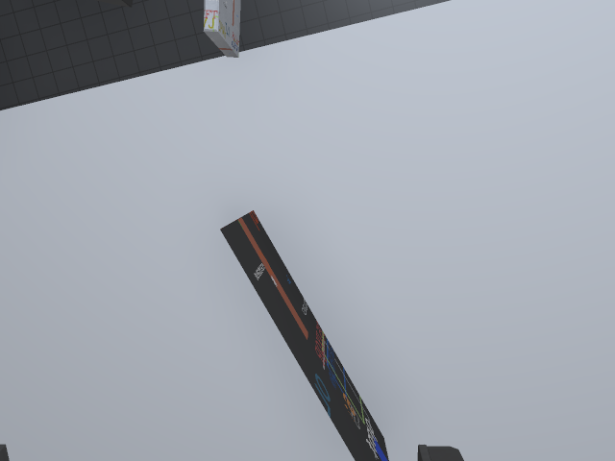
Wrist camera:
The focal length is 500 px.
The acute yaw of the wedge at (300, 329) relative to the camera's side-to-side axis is 61 degrees.
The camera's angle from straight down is 8 degrees.
